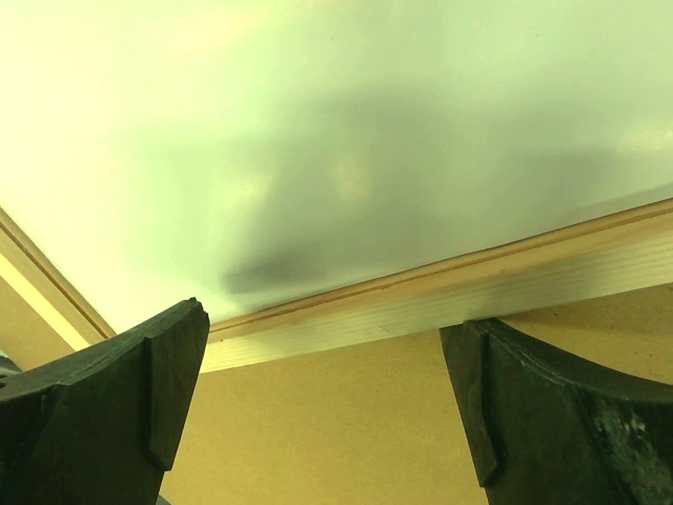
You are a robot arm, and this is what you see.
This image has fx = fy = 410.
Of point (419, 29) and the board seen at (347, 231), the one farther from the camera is the board seen at (347, 231).
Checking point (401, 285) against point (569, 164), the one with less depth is point (569, 164).
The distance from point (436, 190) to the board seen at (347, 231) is 3 centimeters.
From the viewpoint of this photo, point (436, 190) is 12 centimeters away.
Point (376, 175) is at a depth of 12 centimeters.
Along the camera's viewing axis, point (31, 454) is 6 centimeters out.
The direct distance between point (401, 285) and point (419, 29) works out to 7 centimeters.
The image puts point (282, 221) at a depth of 14 centimeters.
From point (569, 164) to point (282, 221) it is 9 centimeters.
